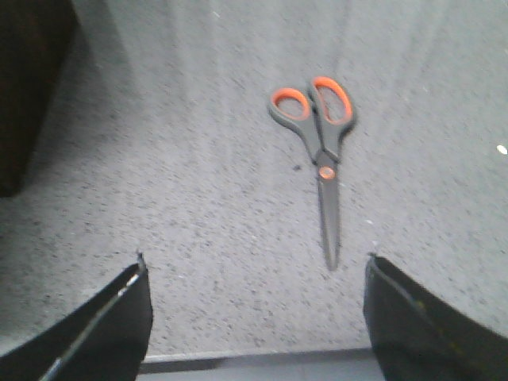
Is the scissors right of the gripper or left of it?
Right

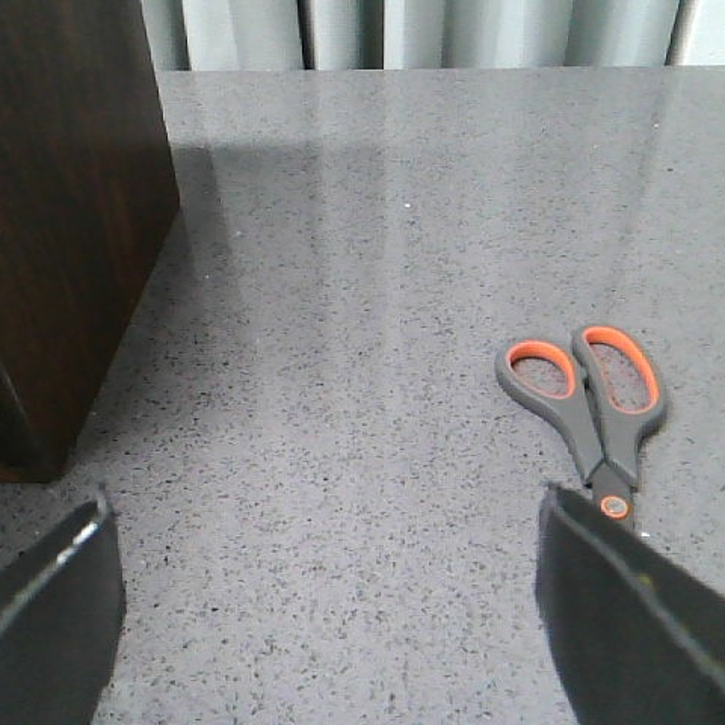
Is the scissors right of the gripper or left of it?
Right

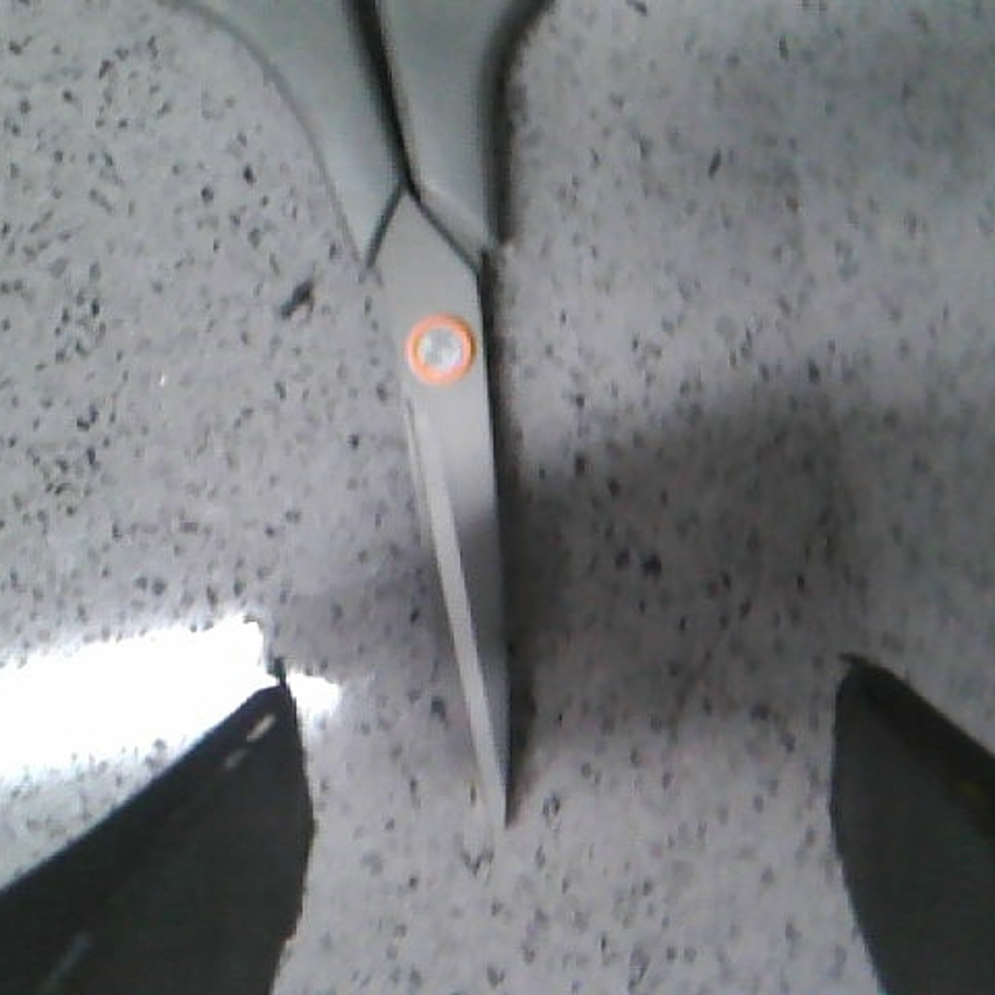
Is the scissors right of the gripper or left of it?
Left

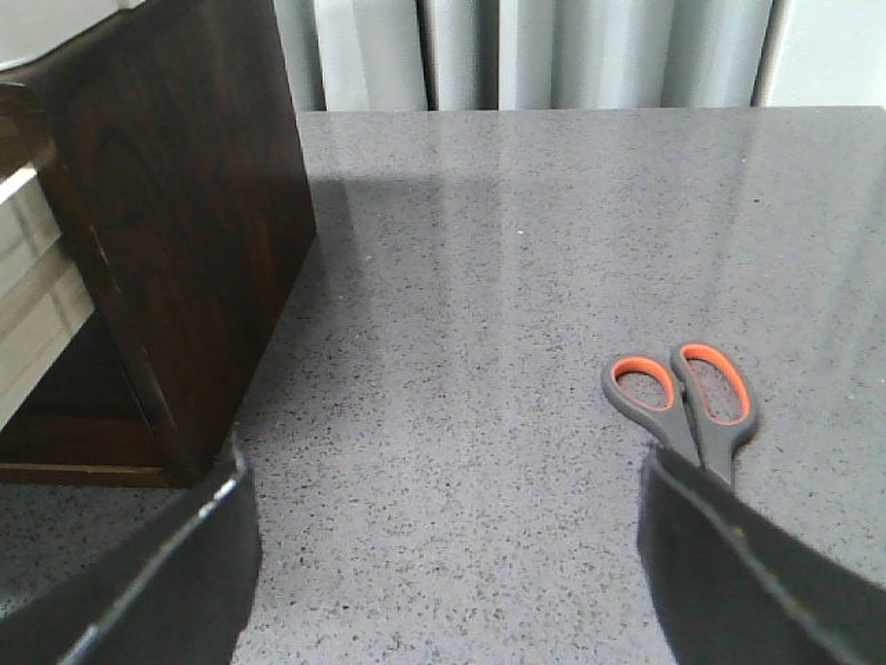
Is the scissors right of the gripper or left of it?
Right

